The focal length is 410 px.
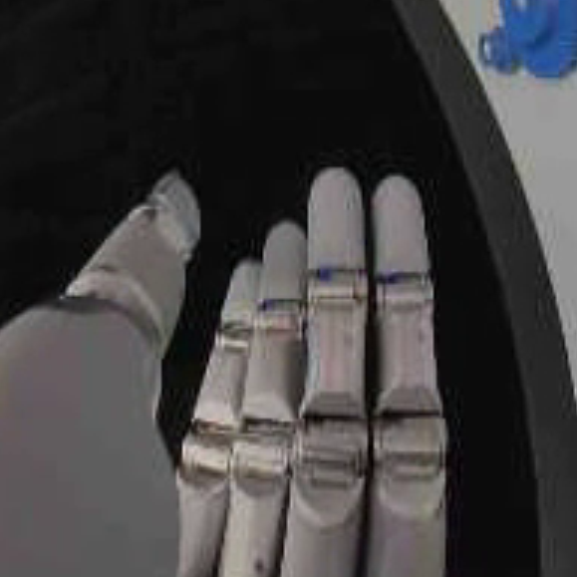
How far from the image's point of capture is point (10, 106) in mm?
746

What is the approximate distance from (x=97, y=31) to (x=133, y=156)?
0.317 m

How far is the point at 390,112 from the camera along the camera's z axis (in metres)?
0.683

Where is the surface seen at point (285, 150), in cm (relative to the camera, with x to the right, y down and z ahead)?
(0.1, -17.8, 67.1)

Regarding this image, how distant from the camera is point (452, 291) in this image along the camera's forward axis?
0.581 meters

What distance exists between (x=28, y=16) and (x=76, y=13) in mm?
164

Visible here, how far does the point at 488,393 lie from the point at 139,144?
2.093ft

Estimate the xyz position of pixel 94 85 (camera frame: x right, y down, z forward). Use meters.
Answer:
(-0.368, -0.347, 0.738)

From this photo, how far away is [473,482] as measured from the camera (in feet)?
1.657

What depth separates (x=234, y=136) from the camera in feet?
2.243

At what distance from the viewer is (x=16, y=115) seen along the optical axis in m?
0.735

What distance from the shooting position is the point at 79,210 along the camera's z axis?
0.661 metres

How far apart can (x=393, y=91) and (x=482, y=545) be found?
0.562 m

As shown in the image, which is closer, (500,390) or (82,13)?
(500,390)

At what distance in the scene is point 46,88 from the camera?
747 millimetres

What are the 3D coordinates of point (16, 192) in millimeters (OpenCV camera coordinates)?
(-522, -172, 680)

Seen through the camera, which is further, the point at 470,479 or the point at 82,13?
the point at 82,13

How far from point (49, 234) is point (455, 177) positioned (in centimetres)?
69.1

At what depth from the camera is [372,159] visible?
66.0cm

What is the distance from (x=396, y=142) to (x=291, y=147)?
170mm
